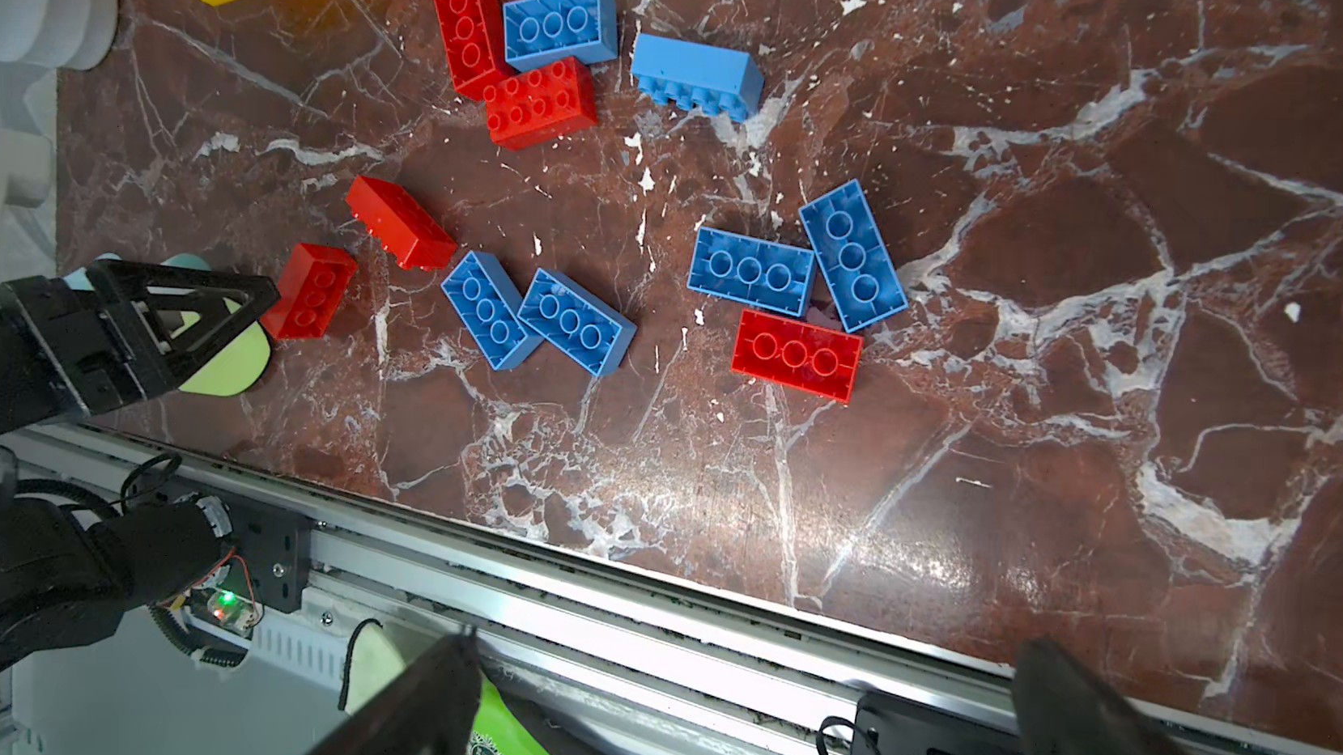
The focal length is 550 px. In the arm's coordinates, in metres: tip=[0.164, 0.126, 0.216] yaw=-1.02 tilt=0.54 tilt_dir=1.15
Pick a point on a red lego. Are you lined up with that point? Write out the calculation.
Red lego: pixel (809, 358)
Where the gripper would land: (857, 436)
Error right in the picture: about -0.023 m
Error up in the picture: about 0.040 m
Picture right, in the arm's axes = (cos(yaw), sin(yaw)) = (cos(-1.02), sin(-1.02)) = (0.523, -0.852)
Picture up, in the arm's axes = (-sin(yaw), cos(yaw)) = (0.852, 0.523)
Move = error right * picture right + error up * picture up = -0.023 * (0.523, -0.852) + 0.040 * (0.852, 0.523) = (0.022, 0.041) m
Target = tip + move = (0.164, 0.126) + (0.022, 0.041) = (0.186, 0.167) m
Length of the move = sqrt(0.022^2 + 0.041^2) = 0.047 m
Lined up (within 0.02 m)? 0.047 >= 0.02, so no
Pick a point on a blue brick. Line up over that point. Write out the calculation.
Blue brick: pixel (836, 219)
Where the gripper would land: (857, 436)
Error right in the picture: about -0.008 m
Error up in the picture: about 0.105 m
Picture right, in the arm's axes = (cos(yaw), sin(yaw)) = (cos(-1.02), sin(-1.02)) = (0.523, -0.852)
Picture up, in the arm's axes = (-sin(yaw), cos(yaw)) = (0.852, 0.523)
Move = error right * picture right + error up * picture up = -0.008 * (0.523, -0.852) + 0.105 * (0.852, 0.523) = (0.085, 0.062) m
Target = tip + move = (0.164, 0.126) + (0.085, 0.062) = (0.249, 0.188) m
Length of the move = sqrt(0.085^2 + 0.062^2) = 0.105 m
Already lined up (within 0.02 m)? 0.105 >= 0.02, so no
